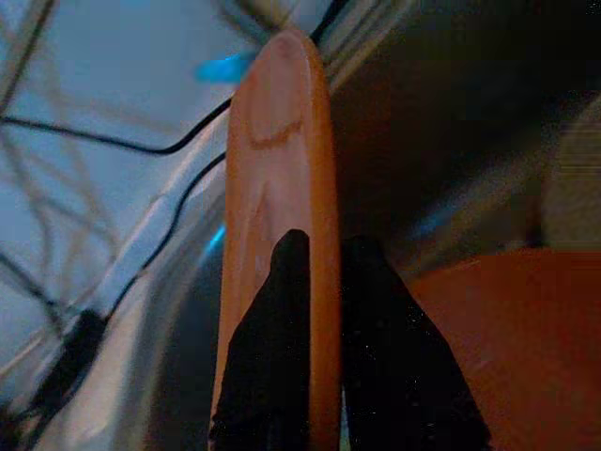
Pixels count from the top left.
The spot at pixel column 210, row 153 appears at a camera distance of fifteen inches.
Between the spot at pixel column 80, row 209 and the spot at pixel column 6, row 68, the one that lies farther from the camera is the spot at pixel column 80, row 209.
Looking through the camera, the spot at pixel column 104, row 349 is about seventeen inches away.
The picture puts the spot at pixel column 106, row 102 at a depth of fourteen inches.
The segment joining the spot at pixel column 106, row 102 and the spot at pixel column 104, row 349 has a length of eleven inches.
